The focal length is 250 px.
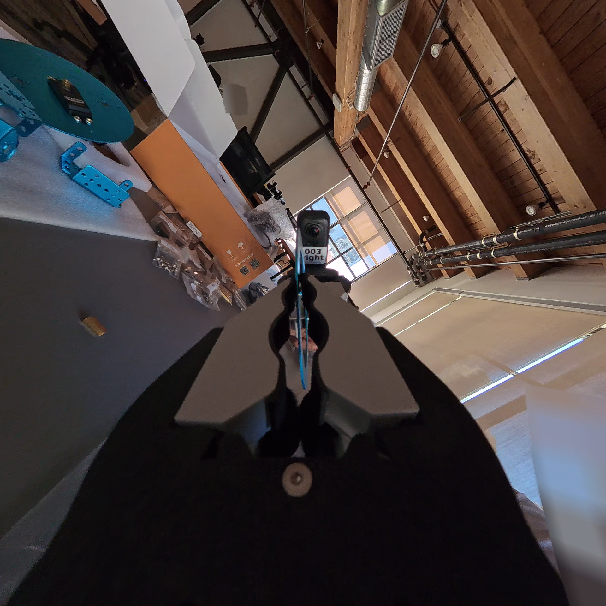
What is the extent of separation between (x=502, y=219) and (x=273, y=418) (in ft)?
14.31

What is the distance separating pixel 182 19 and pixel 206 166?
1.182ft

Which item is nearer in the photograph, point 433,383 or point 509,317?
point 433,383

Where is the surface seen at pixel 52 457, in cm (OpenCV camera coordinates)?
(-12.5, 7.7, 12.7)

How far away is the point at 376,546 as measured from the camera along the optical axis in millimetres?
42

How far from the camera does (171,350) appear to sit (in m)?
0.24

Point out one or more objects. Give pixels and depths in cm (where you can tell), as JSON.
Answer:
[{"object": "grey table", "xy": [42, 288], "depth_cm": 16.9}, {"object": "orange box", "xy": [196, 203], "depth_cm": 44.5}, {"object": "teal disc", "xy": [65, 98], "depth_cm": 25.2}, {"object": "standoff", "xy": [92, 328], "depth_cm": 18.2}, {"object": "thin blue metal ring", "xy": [301, 331]}, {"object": "blue bracket", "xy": [95, 180], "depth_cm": 25.3}]

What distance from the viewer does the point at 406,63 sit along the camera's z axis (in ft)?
10.71

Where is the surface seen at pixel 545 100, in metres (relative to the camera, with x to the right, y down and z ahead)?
(2.027, -1.697, 2.128)

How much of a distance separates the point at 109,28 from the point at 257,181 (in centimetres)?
141.1

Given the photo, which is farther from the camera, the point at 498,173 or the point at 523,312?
the point at 498,173

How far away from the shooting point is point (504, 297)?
3.42 metres

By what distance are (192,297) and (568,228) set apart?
3219 mm

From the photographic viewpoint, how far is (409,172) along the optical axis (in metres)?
4.54

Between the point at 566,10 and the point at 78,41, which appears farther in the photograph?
the point at 78,41

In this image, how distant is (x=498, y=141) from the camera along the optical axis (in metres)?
3.02

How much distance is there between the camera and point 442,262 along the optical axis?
4757 millimetres

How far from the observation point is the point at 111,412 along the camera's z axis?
0.16 meters
